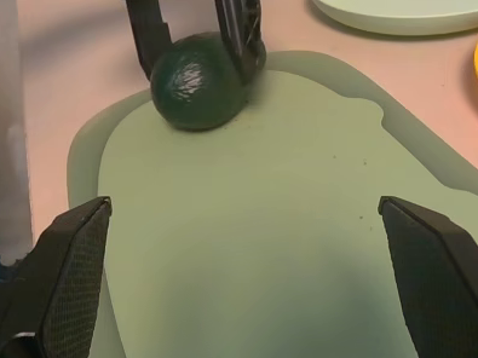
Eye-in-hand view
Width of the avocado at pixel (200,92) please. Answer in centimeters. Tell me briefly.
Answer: The width across the avocado at pixel (200,92) works out to 6.0 cm.
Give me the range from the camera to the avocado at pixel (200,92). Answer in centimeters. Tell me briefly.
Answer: The range from the camera to the avocado at pixel (200,92) is 31.0 cm.
